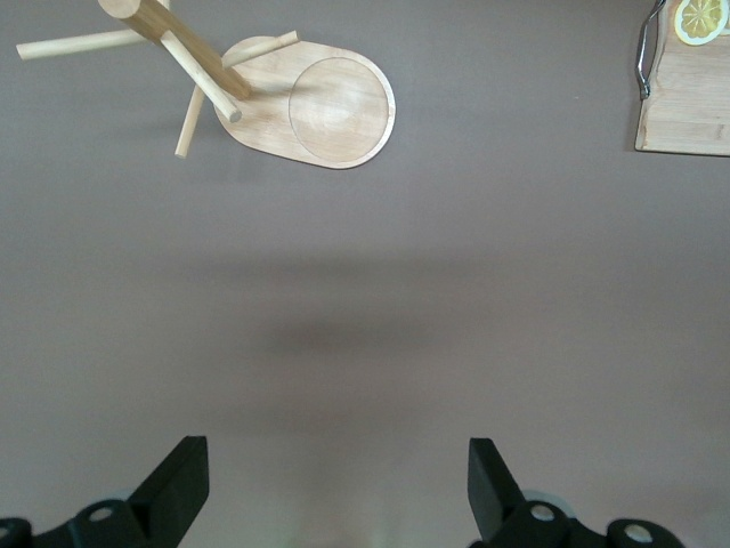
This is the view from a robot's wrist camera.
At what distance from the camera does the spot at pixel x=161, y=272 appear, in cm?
57.3
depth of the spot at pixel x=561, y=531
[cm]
9.7
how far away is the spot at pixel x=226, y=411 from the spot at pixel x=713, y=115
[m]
0.741
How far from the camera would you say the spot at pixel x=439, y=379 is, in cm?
62.5
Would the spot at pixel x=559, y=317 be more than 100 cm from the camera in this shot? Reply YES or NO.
NO.
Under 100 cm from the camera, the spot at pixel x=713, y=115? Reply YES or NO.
YES.
